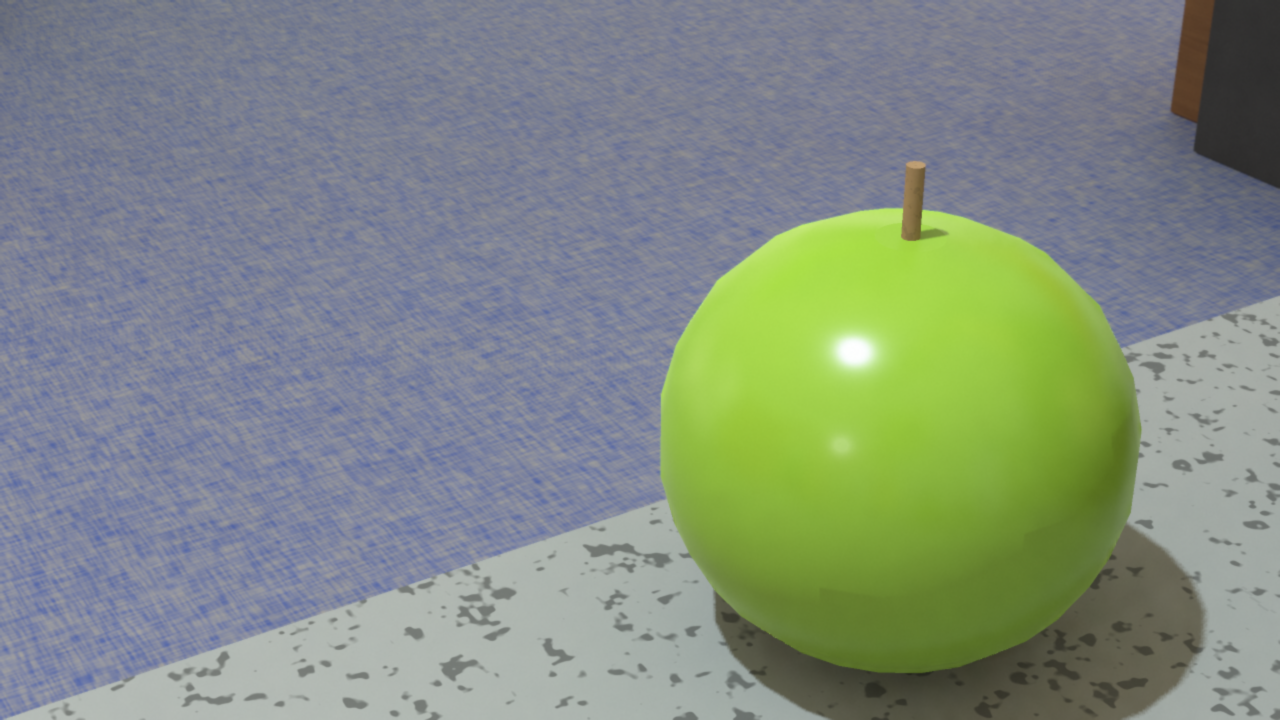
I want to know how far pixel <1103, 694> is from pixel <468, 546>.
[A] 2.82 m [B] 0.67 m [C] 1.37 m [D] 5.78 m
C
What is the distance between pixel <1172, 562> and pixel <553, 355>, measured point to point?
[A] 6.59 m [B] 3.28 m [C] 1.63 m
C
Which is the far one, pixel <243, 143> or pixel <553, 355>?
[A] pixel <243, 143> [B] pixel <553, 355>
A
